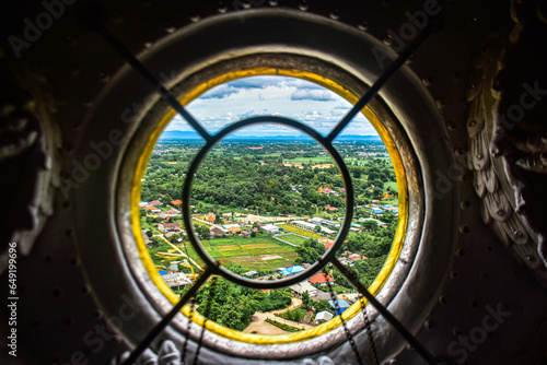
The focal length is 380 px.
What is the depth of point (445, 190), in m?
1.065
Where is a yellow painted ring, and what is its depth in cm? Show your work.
Location: (379, 278)
Edges: (131, 219), (407, 201)
Span in the image = √((407 − 131)² + (219 − 201)²) = 277 px
Physical span ≈ 89.2 cm
Distance = focal length × physical span ÷ span in the image = 380 × 89.2 ÷ 277 = 122.4 cm
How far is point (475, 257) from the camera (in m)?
1.053
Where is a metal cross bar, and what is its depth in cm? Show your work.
Location: (148, 77)
Edges: (88, 16), (209, 138)
Span in the image = √((209 − 88)² + (138 − 16)²) = 172 px
Physical span ≈ 43.0 cm
Distance = focal length × physical span ÷ span in the image = 380 × 43.0 ÷ 172 = 95.0 cm
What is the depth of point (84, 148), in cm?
98.3
